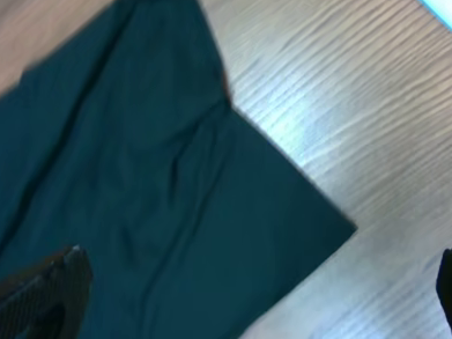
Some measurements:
The gripper's remaining advance to be level with the smeared black cloth garment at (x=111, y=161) is 31.7 centimeters.
The side of the gripper that the smeared black cloth garment is on is the left.
